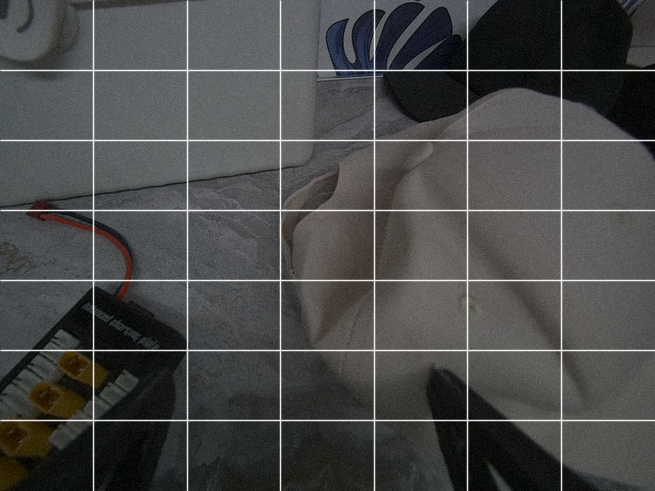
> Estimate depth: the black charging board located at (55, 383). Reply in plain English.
The z-distance from the camera to the black charging board located at (55, 383) is 124 mm.
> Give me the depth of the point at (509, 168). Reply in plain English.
The camera's distance to the point at (509, 168) comes out to 110 mm.
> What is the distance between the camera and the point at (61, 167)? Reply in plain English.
The point at (61, 167) has a depth from the camera of 190 mm.
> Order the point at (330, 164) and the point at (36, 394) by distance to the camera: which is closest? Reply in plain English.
Between the point at (330, 164) and the point at (36, 394), the one more in the foreground is the point at (36, 394).
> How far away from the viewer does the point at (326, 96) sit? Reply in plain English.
The point at (326, 96) is at a depth of 328 mm.
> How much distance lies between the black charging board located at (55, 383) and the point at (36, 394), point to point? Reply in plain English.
The 3D distance between the black charging board located at (55, 383) and the point at (36, 394) comes to 8 mm.
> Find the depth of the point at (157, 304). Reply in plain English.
In this image, the depth of the point at (157, 304) is roughly 166 mm.
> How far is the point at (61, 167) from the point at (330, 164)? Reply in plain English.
The estimated distance from the point at (330, 164) to the point at (61, 167) is 215 mm.
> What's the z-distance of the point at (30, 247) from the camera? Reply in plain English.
The distance between the lens and the point at (30, 247) is 185 mm.
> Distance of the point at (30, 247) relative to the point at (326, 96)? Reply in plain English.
The distance from the point at (326, 96) to the point at (30, 247) is 312 mm.
